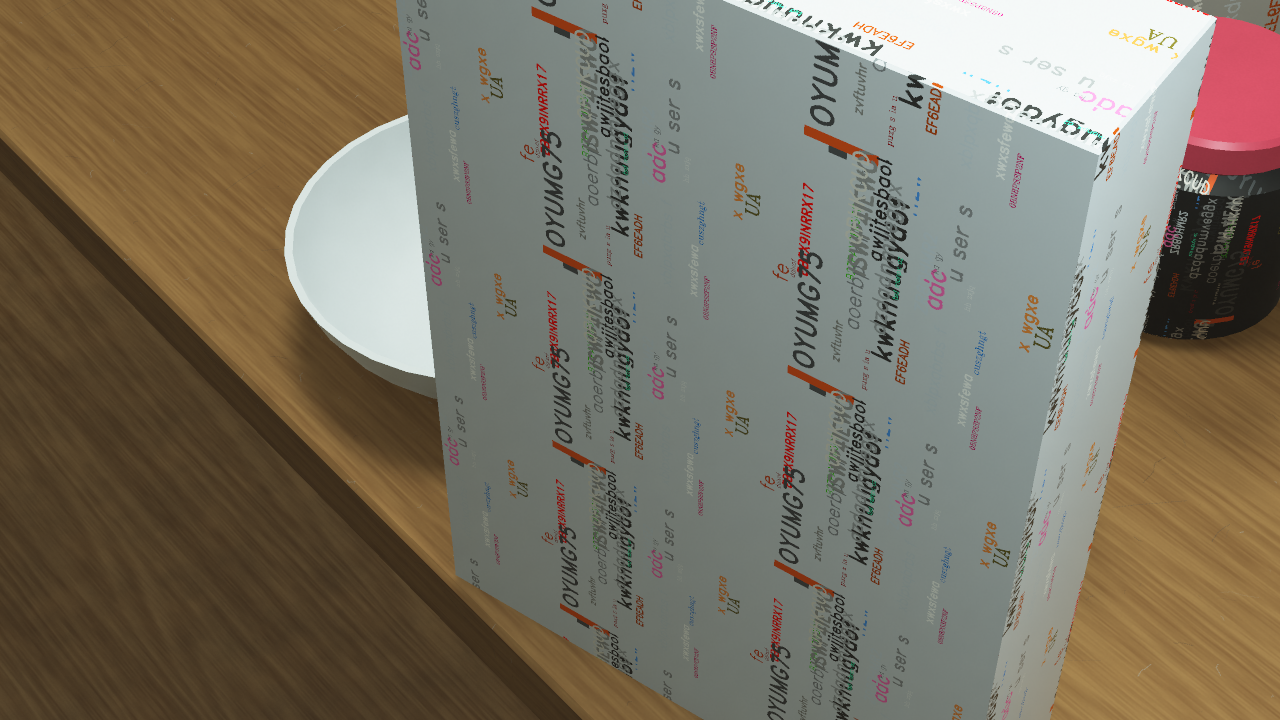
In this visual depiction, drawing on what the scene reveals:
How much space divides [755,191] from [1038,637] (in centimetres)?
17.1

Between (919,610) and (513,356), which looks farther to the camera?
(513,356)

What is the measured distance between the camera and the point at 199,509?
191.5 cm

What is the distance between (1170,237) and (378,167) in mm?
300

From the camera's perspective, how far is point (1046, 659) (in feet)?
2.02

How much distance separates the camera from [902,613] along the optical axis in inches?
22.63

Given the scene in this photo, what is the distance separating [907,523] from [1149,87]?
14.7 cm

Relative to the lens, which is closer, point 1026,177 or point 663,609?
point 1026,177

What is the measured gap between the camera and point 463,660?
179.6 centimetres

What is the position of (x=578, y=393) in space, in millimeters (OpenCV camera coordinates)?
(-18, 10, 605)

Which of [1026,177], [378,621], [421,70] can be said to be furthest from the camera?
[378,621]

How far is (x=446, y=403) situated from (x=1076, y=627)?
0.23 meters

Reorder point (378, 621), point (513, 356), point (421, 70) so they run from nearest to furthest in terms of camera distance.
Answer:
point (421, 70) → point (513, 356) → point (378, 621)

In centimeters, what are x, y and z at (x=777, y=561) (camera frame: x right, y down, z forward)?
(3.9, 5.7, 59.6)

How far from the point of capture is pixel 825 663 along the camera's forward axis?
2.010ft

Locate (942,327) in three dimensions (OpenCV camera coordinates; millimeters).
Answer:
(72, -8, 496)

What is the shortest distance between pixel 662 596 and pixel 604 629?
41 mm

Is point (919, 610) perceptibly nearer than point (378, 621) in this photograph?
Yes

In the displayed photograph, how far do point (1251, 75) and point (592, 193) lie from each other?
12.49 inches

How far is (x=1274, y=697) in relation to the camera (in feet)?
2.23

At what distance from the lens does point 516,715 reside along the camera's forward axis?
1756 mm

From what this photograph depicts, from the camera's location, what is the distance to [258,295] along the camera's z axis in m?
0.81

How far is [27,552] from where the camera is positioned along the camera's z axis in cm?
188.0
